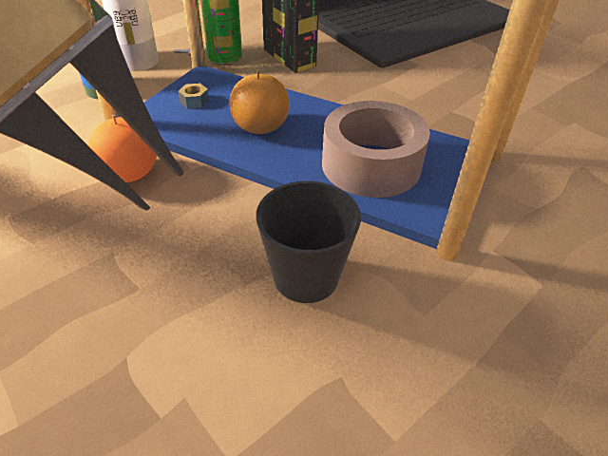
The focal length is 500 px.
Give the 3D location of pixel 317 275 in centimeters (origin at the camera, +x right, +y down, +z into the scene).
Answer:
(1.1, 3.8, 39.5)

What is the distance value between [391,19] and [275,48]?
0.719 feet

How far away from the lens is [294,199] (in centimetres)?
43.1

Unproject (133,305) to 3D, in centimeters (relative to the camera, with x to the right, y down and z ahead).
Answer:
(-14.7, 6.7, 42.3)

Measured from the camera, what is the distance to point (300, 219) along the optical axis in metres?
0.445

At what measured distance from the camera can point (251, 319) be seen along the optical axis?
41.6 cm

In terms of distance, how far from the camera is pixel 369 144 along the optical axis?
0.576 meters

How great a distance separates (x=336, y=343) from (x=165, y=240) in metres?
0.195

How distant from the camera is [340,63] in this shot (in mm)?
745

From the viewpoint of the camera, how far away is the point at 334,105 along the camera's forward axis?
63.6 centimetres

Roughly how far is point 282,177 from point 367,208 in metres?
0.098

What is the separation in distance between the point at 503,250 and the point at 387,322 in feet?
0.476

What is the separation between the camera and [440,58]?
759mm

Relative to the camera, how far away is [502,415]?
36.4 cm

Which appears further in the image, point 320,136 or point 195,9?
point 195,9

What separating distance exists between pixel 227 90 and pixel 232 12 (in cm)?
11.9

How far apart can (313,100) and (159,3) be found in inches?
17.92

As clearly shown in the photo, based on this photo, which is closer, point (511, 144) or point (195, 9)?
point (511, 144)

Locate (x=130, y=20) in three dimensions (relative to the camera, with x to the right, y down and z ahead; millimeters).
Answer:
(-237, -284, 671)

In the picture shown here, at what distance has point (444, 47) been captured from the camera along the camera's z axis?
77.9cm
